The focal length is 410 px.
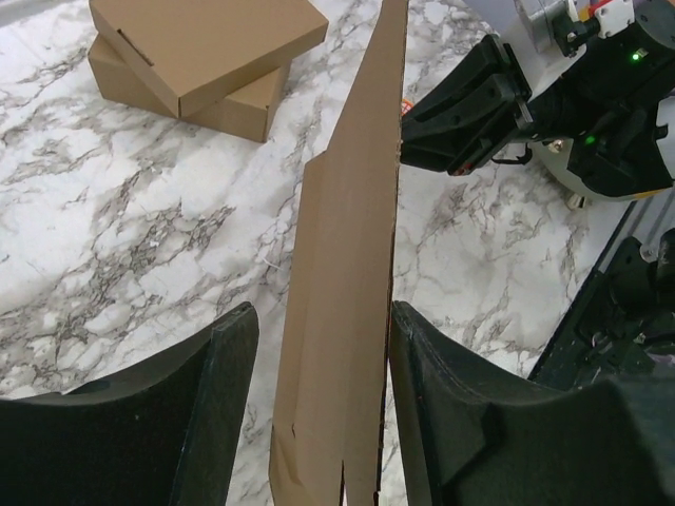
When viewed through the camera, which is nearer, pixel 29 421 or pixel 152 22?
pixel 29 421

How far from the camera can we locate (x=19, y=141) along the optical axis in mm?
416

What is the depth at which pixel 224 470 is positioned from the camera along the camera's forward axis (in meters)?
0.101

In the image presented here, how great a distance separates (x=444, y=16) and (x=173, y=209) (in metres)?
0.540

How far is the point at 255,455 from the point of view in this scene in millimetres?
378

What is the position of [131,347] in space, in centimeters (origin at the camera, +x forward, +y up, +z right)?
(38.0, -8.2, -19.5)

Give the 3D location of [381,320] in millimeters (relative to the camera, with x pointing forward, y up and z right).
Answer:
(134, -20, 13)

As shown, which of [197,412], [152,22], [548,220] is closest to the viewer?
[197,412]

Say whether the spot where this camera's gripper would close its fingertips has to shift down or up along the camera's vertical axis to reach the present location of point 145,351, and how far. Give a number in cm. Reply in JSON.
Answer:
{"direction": "down", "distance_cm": 6.8}

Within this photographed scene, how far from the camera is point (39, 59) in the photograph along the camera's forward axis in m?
0.452

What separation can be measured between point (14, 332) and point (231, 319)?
0.355 meters

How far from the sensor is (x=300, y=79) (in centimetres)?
54.1

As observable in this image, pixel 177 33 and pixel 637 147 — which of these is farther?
pixel 177 33

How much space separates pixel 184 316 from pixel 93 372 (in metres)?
0.089

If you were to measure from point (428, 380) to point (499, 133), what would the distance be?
0.297m

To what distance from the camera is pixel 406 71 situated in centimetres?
60.0

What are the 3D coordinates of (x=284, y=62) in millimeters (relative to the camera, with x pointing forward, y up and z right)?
(461, 220, -64)

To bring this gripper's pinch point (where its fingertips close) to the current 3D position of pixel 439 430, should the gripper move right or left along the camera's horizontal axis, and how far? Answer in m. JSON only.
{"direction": "right", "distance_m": 0.024}

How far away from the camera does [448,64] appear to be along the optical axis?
631 millimetres

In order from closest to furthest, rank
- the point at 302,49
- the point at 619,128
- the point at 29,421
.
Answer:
the point at 29,421
the point at 619,128
the point at 302,49

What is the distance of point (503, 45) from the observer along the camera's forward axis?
0.308 metres

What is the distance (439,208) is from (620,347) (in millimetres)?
294

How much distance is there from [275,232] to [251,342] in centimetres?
32.9

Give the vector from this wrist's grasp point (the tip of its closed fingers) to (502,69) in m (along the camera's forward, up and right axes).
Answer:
(0.155, 0.159, 0.127)

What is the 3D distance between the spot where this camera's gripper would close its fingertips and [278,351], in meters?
0.283

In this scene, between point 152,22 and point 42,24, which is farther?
point 42,24

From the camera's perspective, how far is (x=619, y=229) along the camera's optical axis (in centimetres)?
61.0
